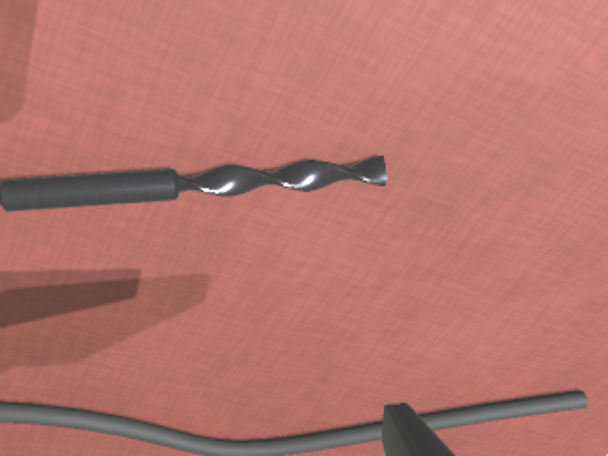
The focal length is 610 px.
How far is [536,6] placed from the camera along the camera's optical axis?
0.138 metres

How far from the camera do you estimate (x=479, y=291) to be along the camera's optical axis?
0.643 ft

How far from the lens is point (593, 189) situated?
0.580 feet

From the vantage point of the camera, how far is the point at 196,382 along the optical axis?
0.200m

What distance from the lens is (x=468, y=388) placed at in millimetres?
230

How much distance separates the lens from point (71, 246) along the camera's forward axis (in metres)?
0.154

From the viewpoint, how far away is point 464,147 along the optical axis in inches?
6.26

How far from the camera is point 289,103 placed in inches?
5.54

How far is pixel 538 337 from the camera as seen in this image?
21.7 cm

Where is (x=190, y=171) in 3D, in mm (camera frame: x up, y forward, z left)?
(14, 147, 28)
